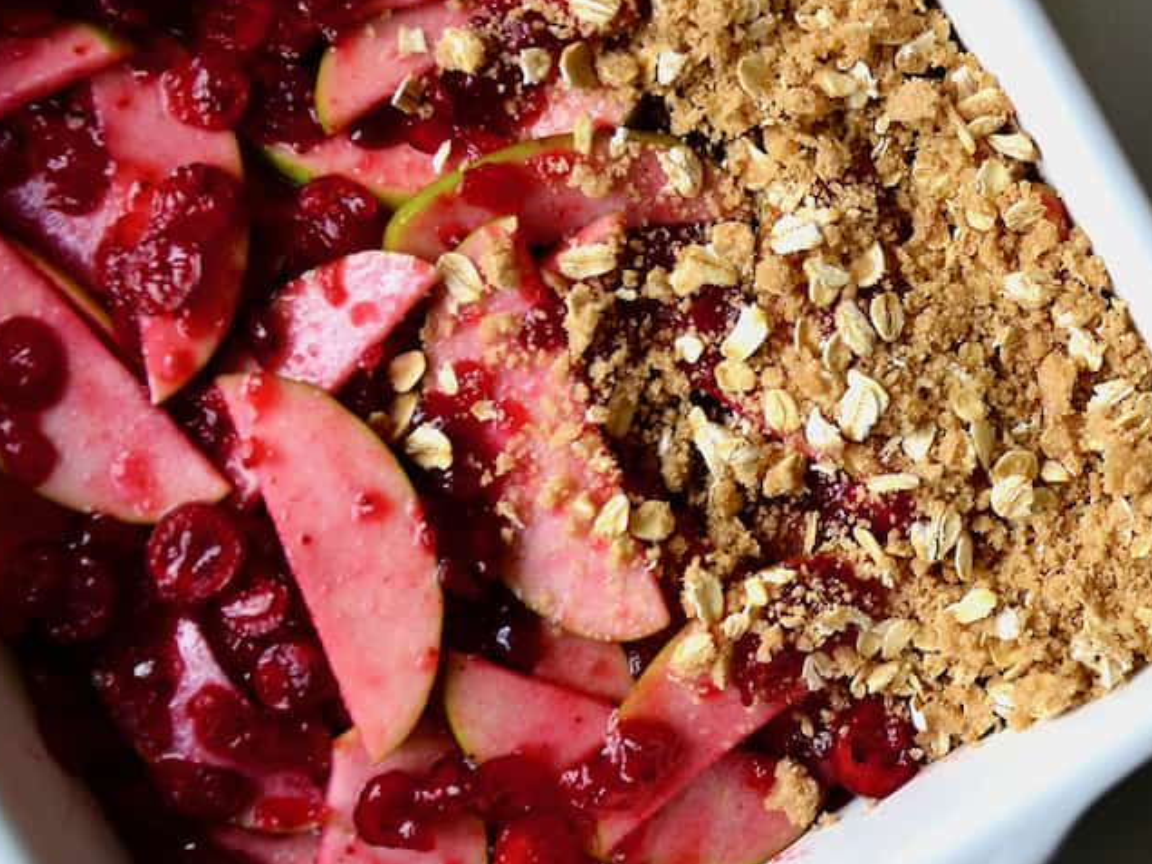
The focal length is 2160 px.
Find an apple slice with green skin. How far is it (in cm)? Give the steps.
Location: (535, 444)
Edges: (460, 249), (604, 640)
Apparent span = sqrt((604 - 460)**2 + (640 - 249)**2) = 417 px
Actual span ~ 7.5 cm
Depth = focal length * actual span / apparent span = 2160 * 7.5 / 417 = 38.8 cm
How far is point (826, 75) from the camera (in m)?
0.39
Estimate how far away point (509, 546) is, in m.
0.39
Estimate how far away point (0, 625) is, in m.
0.39
